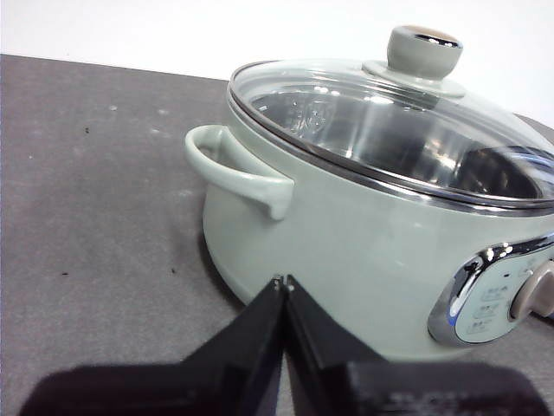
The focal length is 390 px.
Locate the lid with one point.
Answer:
(407, 130)

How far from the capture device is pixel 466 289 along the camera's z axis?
7.91 inches

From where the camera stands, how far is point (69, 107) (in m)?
0.50

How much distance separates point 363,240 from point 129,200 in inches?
9.93

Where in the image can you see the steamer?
(363, 251)

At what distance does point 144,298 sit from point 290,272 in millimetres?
121

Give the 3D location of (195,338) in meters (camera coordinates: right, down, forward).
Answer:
(-0.057, 0.084, 0.254)

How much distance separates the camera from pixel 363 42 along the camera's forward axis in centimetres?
79.7

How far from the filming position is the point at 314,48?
78.2 cm

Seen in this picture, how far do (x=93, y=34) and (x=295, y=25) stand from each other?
355 mm

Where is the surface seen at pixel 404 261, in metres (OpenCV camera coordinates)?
(0.058, 0.025, 0.188)

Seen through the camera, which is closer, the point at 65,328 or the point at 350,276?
the point at 350,276

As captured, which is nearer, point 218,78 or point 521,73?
point 218,78

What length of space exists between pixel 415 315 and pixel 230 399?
167 millimetres

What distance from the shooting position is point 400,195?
0.18 meters

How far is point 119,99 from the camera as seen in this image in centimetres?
55.8

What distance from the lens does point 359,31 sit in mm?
784

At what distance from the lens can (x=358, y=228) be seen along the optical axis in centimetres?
18.2
